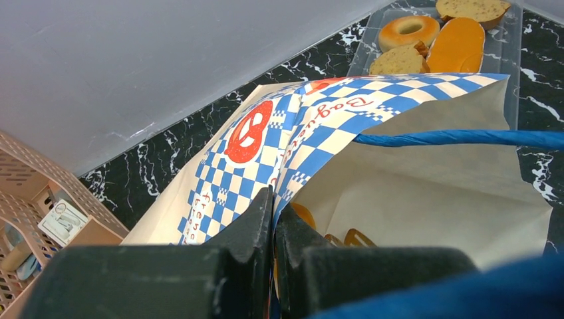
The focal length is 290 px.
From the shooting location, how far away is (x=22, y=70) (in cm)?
44.1

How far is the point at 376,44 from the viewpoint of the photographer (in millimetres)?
545

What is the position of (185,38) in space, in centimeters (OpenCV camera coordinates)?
(-16.1, -22.0, 50.6)

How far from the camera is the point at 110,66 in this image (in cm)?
48.8

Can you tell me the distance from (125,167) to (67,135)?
11.9 centimetres

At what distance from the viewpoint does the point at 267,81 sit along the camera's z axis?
0.576m

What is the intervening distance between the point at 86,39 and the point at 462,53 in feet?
1.883

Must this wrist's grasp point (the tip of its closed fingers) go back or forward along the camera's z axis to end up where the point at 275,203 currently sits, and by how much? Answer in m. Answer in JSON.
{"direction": "back", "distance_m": 0.029}

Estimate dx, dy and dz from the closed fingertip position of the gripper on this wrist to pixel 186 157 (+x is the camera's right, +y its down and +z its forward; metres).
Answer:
(-0.164, -0.027, 0.378)

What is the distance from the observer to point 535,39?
45.2cm

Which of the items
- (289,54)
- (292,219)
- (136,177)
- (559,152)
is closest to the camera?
(292,219)

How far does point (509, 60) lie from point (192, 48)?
20.70 inches

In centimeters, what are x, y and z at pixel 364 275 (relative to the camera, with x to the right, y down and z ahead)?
(1.0, 1.3, 3.2)

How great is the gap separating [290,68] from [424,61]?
256mm

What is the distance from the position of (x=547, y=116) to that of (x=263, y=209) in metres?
0.467

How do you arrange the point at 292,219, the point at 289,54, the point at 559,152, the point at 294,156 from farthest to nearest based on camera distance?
the point at 289,54 > the point at 559,152 > the point at 294,156 > the point at 292,219

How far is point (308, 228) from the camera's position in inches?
3.72

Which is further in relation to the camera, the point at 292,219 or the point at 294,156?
the point at 294,156

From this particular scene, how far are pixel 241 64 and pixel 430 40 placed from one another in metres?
0.343

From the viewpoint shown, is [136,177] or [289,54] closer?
[136,177]

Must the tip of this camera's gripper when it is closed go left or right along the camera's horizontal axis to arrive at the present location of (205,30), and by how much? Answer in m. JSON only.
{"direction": "left", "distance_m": 0.126}

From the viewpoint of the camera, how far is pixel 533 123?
384 mm

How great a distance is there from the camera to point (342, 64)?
1.784ft

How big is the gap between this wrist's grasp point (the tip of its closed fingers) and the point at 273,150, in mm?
25

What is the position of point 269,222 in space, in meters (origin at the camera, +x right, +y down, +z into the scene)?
(-0.003, 0.022, 0.106)

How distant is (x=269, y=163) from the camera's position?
0.477 ft
